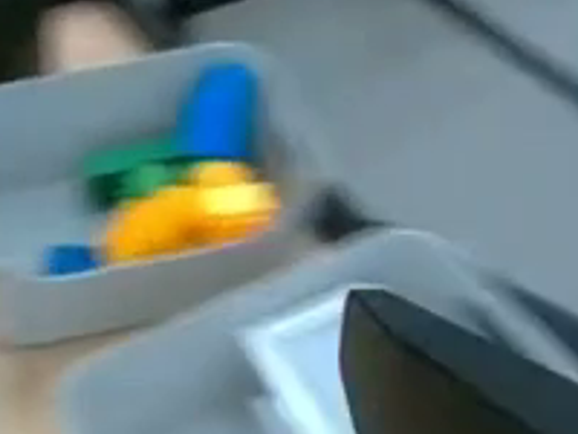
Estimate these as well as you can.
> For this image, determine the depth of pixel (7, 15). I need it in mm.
526mm
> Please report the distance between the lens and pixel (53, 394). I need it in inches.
19in
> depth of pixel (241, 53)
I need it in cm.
56cm
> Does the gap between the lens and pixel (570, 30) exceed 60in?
Yes
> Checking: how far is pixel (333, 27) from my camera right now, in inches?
87in
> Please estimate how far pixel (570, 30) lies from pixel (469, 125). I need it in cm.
42cm
